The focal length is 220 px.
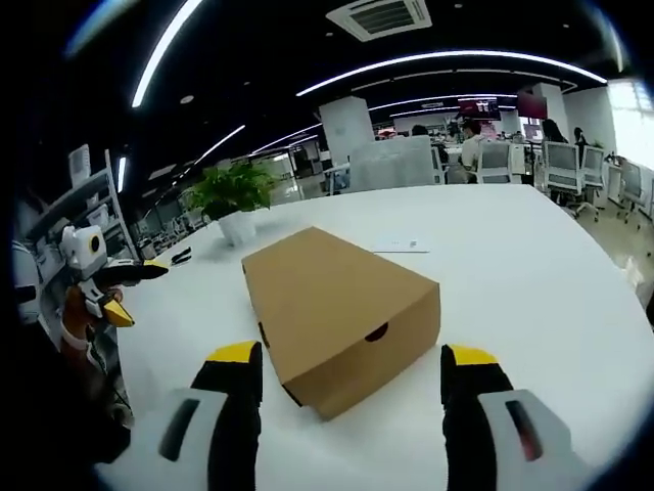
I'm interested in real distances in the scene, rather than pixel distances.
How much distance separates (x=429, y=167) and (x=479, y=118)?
2497mm

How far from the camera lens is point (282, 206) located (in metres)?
1.219

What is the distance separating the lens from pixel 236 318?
0.357 m

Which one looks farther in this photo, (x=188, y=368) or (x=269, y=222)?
(x=269, y=222)

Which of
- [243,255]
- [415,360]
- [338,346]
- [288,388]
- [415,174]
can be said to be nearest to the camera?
[288,388]

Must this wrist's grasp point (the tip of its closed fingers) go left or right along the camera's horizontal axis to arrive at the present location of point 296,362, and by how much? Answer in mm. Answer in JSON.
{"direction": "left", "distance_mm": 46}

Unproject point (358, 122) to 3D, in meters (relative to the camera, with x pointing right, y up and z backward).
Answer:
(0.349, 3.156, -4.659)

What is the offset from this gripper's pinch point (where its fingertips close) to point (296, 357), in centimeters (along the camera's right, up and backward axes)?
(-4.7, -2.7, -1.8)

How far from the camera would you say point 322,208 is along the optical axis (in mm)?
917

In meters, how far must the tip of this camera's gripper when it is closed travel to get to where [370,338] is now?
0.033

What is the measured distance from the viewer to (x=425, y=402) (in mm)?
161

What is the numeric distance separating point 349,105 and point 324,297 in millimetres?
5634

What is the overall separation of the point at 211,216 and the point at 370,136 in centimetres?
501.3

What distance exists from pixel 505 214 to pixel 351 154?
0.848 m

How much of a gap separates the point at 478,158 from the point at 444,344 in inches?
89.67

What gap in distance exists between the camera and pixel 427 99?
4559 mm

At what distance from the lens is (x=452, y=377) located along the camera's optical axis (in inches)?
2.83

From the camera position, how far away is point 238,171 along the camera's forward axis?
2.274 feet

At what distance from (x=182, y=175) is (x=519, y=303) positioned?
7012 millimetres

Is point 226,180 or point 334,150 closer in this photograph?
point 226,180

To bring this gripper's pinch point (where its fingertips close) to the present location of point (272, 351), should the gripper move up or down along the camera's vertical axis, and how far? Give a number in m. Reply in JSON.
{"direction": "down", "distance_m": 0.029}

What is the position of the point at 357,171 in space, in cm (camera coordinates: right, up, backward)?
(6.9, 41.1, -108.1)

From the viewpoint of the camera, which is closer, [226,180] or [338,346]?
[338,346]

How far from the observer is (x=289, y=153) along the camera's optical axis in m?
5.038

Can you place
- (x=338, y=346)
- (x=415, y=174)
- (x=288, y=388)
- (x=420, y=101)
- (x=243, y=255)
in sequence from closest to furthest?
(x=288, y=388), (x=338, y=346), (x=243, y=255), (x=415, y=174), (x=420, y=101)

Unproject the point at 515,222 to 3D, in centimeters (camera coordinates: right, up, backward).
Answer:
(43.3, 6.8, -41.1)

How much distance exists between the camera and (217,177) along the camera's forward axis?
647 mm
